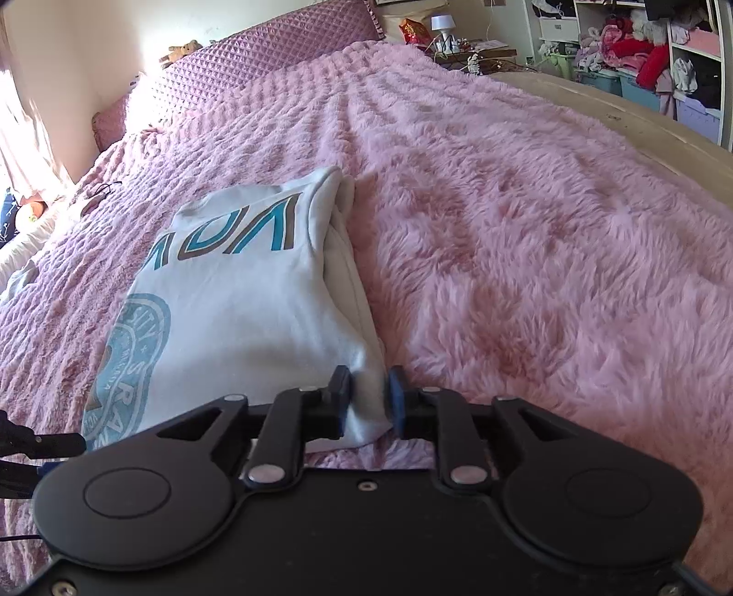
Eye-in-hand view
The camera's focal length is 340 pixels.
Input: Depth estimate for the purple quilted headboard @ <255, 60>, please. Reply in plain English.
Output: The range from the camera to the purple quilted headboard @ <255, 60> is 155 cm.
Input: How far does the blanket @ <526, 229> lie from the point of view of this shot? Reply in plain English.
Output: The distance from the camera to the blanket @ <526, 229> is 19 cm.
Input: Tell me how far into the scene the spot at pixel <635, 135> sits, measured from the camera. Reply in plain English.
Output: From the lens, the spot at pixel <635, 135> is about 43 cm away.
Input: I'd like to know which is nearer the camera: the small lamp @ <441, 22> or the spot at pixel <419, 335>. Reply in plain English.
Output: Of the small lamp @ <441, 22> and the spot at pixel <419, 335>, the camera is closer to the spot at pixel <419, 335>.
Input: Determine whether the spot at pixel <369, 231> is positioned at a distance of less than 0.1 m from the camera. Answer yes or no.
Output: no
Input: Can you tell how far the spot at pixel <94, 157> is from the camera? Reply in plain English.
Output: The distance between the lens and the spot at pixel <94, 157> is 159 cm.
